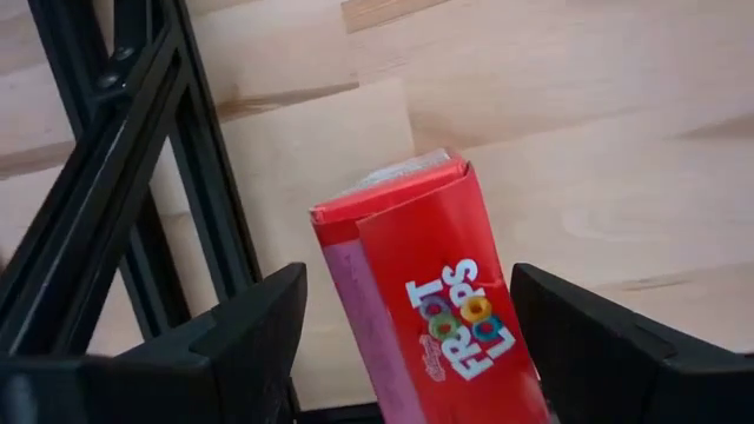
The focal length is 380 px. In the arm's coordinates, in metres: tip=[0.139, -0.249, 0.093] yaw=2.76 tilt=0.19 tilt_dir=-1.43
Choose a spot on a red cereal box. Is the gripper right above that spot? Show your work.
Red cereal box: pixel (404, 233)
Going straight down, the gripper lands at: (414, 281)
Gap right in the image ≈ -0.002 m
Gap up in the image ≈ 0.018 m
Image right, in the arm's axes = (cos(yaw), sin(yaw)) = (cos(2.76), sin(2.76)) = (-0.928, 0.372)
Image up, in the arm's axes = (-sin(yaw), cos(yaw)) = (-0.372, -0.928)
Move = gap right × image right + gap up × image up = -0.002 × (-0.928, 0.372) + 0.018 × (-0.372, -0.928) = (-0.005, -0.017) m
Target = tip + move = (0.139, -0.249) + (-0.005, -0.017) = (0.134, -0.266) m
Length of the move = √((-0.005)² + (-0.017)²) = 0.018 m
Lined up (within 0.02 m)? 0.018 < 0.02, so yes
